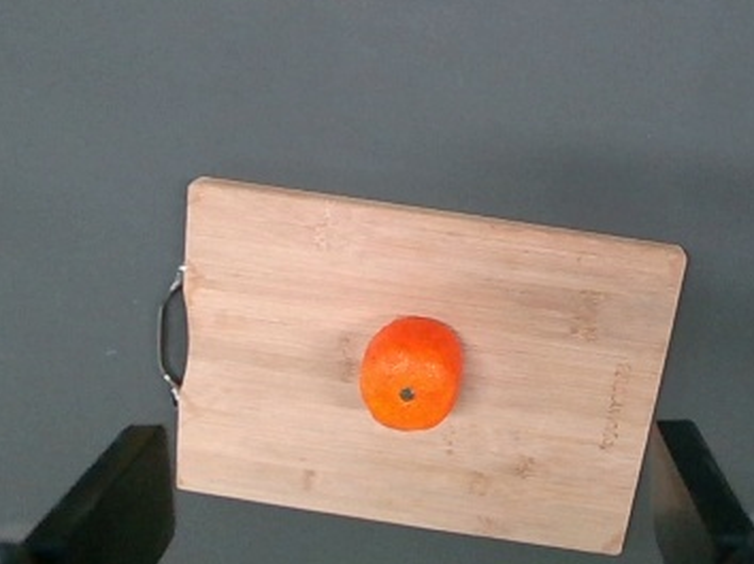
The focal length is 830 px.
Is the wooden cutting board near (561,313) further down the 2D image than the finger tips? No.
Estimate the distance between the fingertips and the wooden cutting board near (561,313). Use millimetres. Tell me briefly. The gap is 395mm.
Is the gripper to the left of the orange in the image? No.
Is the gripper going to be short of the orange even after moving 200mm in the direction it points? Yes.
